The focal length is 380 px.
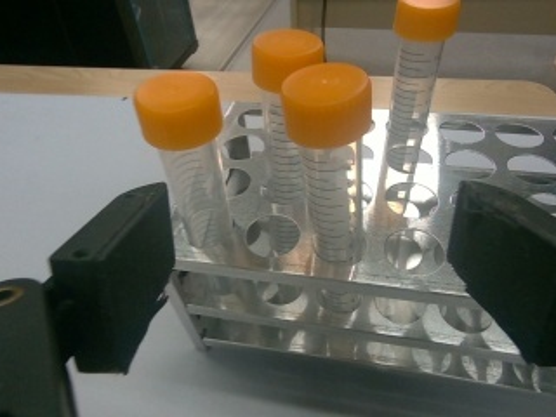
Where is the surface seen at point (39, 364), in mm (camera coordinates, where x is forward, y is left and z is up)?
(49, 31, -20)

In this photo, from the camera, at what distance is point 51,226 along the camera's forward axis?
246mm

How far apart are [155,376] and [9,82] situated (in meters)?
0.44

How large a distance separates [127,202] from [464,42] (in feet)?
7.68

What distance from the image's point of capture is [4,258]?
0.23 meters

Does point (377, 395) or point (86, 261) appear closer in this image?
point (86, 261)

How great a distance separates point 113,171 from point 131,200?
21.7 centimetres

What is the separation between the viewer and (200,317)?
16.4 centimetres

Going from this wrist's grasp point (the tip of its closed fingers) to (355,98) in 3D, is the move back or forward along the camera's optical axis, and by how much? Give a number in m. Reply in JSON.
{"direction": "back", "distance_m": 0.032}

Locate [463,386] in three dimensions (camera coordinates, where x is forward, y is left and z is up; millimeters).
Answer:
(160, -79, -76)

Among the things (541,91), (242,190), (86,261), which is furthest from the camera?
(541,91)

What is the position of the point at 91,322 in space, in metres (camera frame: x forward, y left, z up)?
(0.068, 0.033, -0.020)

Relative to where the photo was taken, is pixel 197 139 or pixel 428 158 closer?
pixel 197 139

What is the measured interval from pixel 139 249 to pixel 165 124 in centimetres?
3.0

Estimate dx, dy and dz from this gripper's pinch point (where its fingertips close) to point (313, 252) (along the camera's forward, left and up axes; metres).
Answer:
(0.012, -0.001, -0.008)

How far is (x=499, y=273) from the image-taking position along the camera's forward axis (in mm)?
79

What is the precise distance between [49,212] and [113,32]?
1.33 meters

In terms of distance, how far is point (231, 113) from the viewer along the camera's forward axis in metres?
0.19

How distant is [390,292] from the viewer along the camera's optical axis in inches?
4.56

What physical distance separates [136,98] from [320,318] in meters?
0.10

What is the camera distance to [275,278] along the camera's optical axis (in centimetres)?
12.3

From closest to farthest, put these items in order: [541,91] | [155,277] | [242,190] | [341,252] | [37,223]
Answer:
[155,277] → [341,252] → [242,190] → [37,223] → [541,91]

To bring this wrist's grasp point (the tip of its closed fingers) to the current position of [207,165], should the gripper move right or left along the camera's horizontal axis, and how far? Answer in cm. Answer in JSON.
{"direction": "left", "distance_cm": 3.0}

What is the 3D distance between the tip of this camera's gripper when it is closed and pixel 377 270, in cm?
2.5

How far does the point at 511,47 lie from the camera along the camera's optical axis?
190.9 centimetres

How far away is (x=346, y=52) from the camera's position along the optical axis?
1981mm

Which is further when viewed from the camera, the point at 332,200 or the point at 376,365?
the point at 376,365
